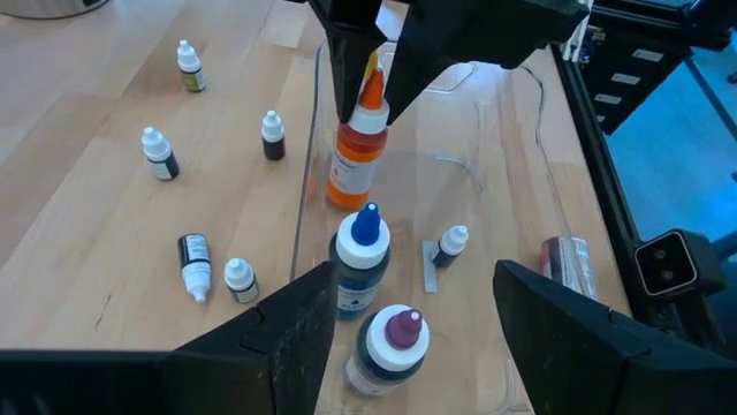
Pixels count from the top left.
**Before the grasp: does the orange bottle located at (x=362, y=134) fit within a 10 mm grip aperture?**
no

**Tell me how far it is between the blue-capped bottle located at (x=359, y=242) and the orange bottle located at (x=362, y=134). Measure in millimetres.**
Estimated: 87 mm.

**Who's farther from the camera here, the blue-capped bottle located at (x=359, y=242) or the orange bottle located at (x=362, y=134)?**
The orange bottle is further away.

